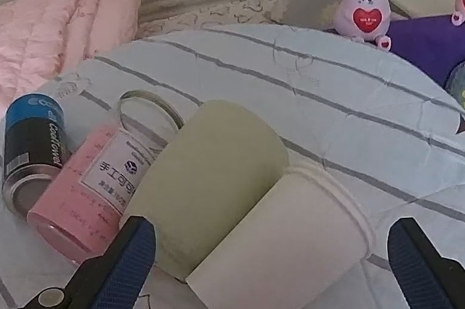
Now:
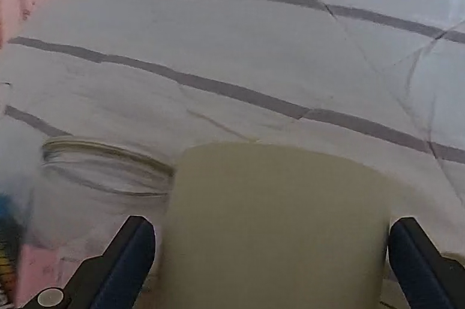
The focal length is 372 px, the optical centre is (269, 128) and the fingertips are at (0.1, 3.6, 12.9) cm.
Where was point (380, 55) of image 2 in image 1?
[312, 117]
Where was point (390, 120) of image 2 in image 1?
[305, 145]
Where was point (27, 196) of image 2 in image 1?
[82, 139]
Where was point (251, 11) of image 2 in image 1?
[250, 82]
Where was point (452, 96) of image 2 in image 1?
[346, 141]
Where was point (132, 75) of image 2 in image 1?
[173, 96]
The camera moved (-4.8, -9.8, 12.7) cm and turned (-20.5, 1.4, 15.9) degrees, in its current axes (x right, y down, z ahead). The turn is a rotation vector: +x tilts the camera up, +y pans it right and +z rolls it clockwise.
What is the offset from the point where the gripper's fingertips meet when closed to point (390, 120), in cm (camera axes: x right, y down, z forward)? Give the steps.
In image 1: (305, 145)
Lens distortion: small
Without the rotation = (305, 145) rotated by (20.5, -1.4, -15.9) degrees = (282, 0)
Disparity in y = 0 - 120 = -120 px
Pixels from centre = 0 - 128 = -128 px
Depth = (focal length * move down - pixels from centre * move ahead) / disparity = (372 * (-9.8) - (-128) * 12.7) / (-120) = (-3645.6 - (-1625.6)) / (-120) = -2020 / (-120) = 16.8 cm
Right of the camera ~ 5.7 cm
Down from the camera ~ -0.4 cm
From the fingertips = (right, down, depth) - fingertips = (5.7, -0.4, 16.8) - (0.1, 3.6, 12.9) = (5.6, -4.0, 3.9) cm
Would the fingertips close on that exact spot? no
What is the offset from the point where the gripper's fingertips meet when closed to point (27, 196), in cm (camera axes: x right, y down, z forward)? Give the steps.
In image 1: (82, 139)
Lens distortion: significant, but it mostly cancels in the depth
Without the rotation = (82, 139) rotated by (20.5, -1.4, -15.9) degrees = (57, 59)
Disparity in y = 59 - 196 = -137 px
Pixels from centre = 59 - 128 = -69 px
Depth = (focal length * move down - pixels from centre * move ahead) / disparity = (372 * (-9.8) - (-69) * 12.7) / (-137) = (-3645.6 - (-876.3)) / (-137) = -2769.3 / (-137) = 20.2 cm
Right of the camera ~ -15.8 cm
Down from the camera ~ 4.4 cm
From the fingertips = (right, down, depth) - fingertips = (-15.8, 4.4, 20.2) - (0.1, 3.6, 12.9) = (-15.9, 0.8, 7.3) cm
Would the fingertips close on that exact spot? no
